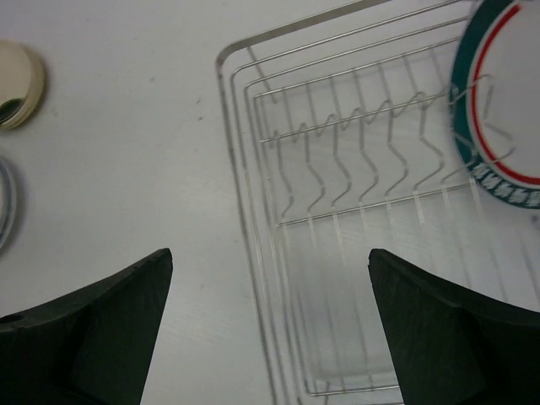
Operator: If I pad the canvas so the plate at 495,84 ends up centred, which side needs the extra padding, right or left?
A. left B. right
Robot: B
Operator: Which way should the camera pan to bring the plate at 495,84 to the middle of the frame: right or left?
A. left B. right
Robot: B
